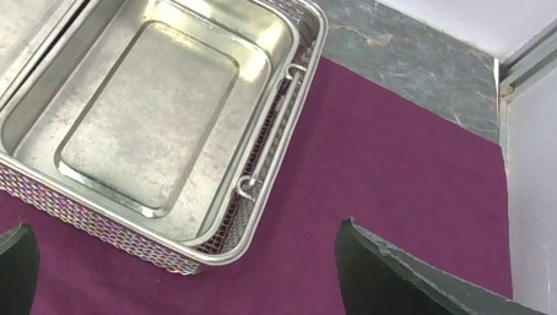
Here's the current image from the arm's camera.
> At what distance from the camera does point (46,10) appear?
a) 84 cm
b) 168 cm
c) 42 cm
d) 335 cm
c
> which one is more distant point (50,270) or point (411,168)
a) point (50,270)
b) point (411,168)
b
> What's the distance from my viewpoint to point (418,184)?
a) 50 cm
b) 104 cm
a
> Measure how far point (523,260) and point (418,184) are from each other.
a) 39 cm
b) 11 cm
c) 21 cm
b
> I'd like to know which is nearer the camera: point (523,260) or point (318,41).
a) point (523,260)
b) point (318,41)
b
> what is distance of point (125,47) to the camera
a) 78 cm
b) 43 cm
b
